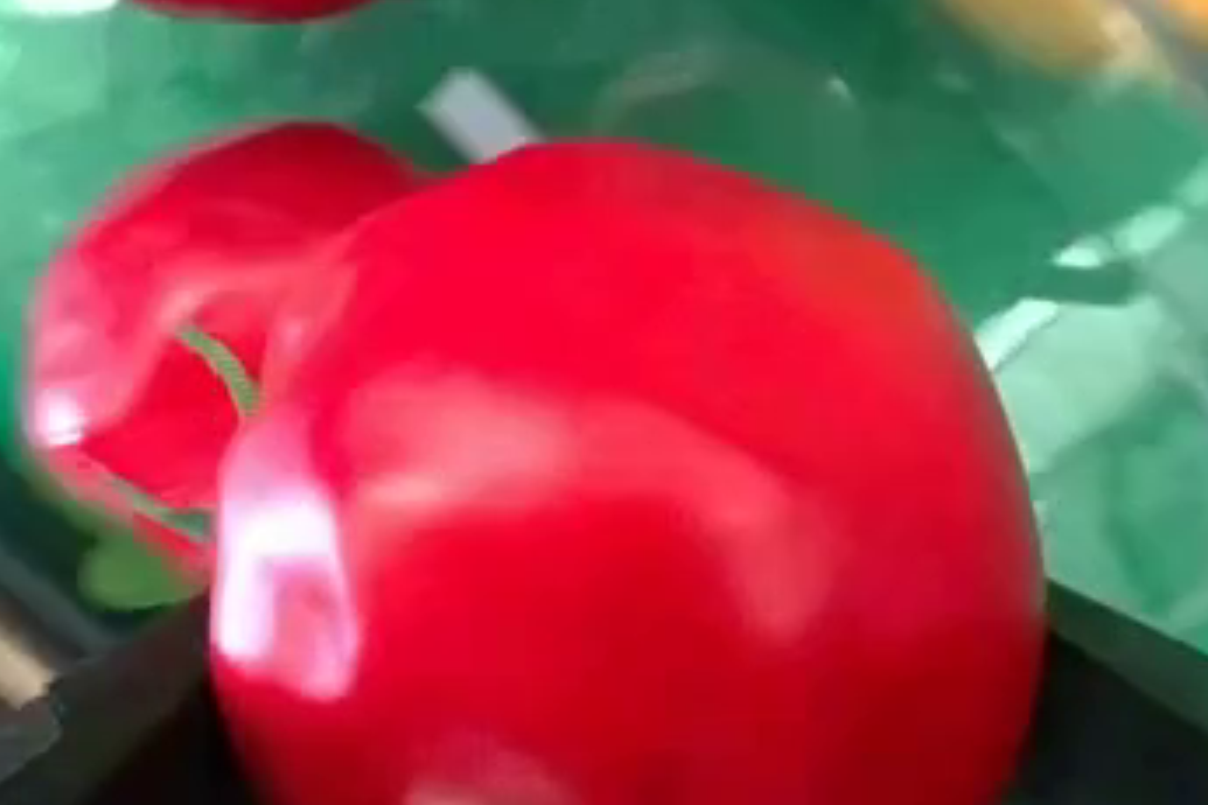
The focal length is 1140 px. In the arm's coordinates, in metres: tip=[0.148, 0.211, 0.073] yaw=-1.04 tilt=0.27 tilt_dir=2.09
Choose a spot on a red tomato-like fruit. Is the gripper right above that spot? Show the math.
Red tomato-like fruit: at (632, 631)
Going straight down, the gripper lands at: (637, 610)
Offset right in the picture ≈ 0.007 m
Offset up in the picture ≈ 0.019 m
Picture right, in the arm's axes = (cos(yaw), sin(yaw)) = (cos(-1.04), sin(-1.04)) = (0.506, -0.862)
Picture up, in the arm's axes = (-sin(yaw), cos(yaw)) = (0.862, 0.506)
Move = offset right · picture right + offset up · picture up = 0.007 · (0.506, -0.862) + 0.019 · (0.862, 0.506) = (0.020, 0.004) m
Goal = tip + move = (0.148, 0.211) + (0.020, 0.004) = (0.168, 0.215) m
Length of the move = √(0.020² + 0.004²) = 0.02040 m
Lined up (within 0.02 m)? 0.02040 ≥ 0.02, so no
